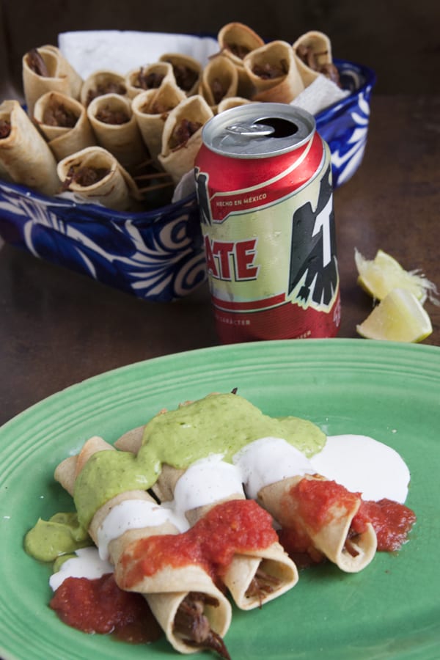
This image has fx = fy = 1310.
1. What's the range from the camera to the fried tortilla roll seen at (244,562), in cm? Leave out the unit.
52.5
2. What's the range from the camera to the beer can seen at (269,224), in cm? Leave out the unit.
60.9
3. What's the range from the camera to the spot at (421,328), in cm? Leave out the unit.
66.7
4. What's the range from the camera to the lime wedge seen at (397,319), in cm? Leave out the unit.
67.3
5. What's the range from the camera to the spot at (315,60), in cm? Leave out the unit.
75.5
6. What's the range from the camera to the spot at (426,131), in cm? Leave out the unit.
86.5
